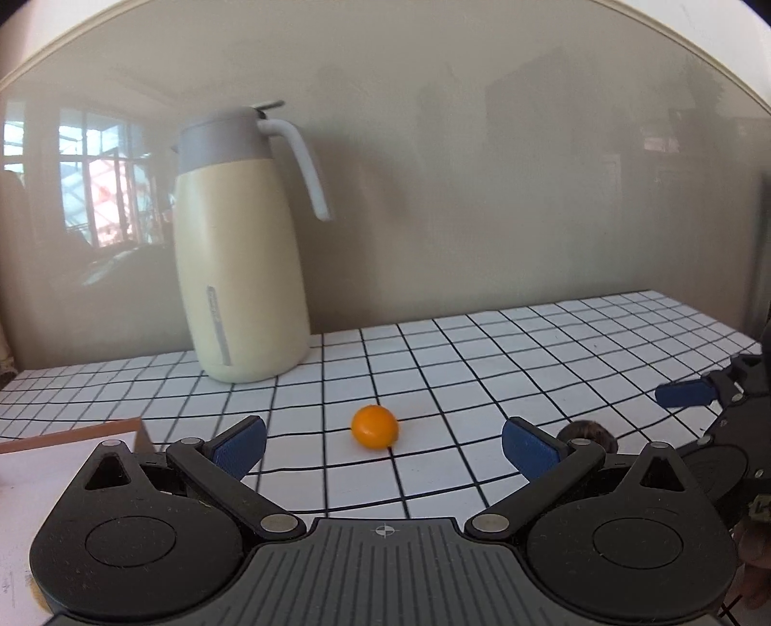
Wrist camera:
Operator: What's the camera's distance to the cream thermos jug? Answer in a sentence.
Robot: The depth is 30.9 centimetres.
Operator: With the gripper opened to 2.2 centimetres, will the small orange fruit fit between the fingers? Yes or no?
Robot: No
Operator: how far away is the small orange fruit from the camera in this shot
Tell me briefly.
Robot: About 24.0 centimetres.
